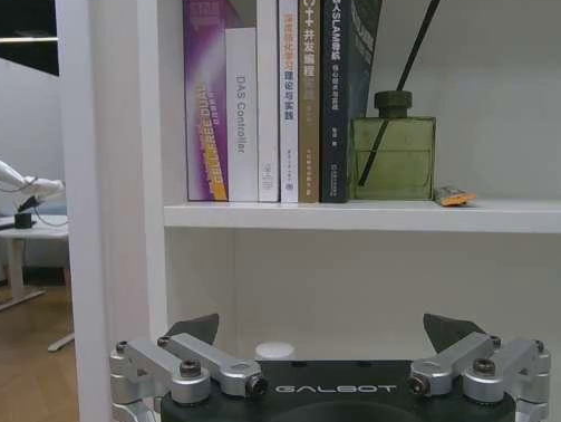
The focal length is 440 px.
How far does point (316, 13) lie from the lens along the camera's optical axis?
0.409m

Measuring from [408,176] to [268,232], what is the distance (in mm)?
234

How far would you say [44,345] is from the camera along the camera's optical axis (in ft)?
8.821

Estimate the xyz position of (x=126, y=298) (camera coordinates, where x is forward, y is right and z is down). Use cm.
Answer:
(67.4, -23.4, 13.4)

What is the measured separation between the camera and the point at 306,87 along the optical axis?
0.416 meters

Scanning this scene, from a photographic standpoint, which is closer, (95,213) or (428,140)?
(428,140)

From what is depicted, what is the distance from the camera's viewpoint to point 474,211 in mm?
355

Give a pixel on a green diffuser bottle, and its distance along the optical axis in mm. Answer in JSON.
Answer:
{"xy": [393, 153], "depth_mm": 465}

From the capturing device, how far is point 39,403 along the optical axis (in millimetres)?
2066

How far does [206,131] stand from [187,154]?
0.102ft

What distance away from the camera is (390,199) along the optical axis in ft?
1.548

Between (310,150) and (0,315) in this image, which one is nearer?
(310,150)

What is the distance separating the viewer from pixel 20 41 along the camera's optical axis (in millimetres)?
4832

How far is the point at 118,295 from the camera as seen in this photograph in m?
0.675

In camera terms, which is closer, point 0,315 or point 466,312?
point 466,312

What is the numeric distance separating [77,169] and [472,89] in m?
0.565

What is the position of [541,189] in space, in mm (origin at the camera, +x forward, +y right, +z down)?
(564, 346, -29)

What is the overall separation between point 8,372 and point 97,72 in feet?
7.684
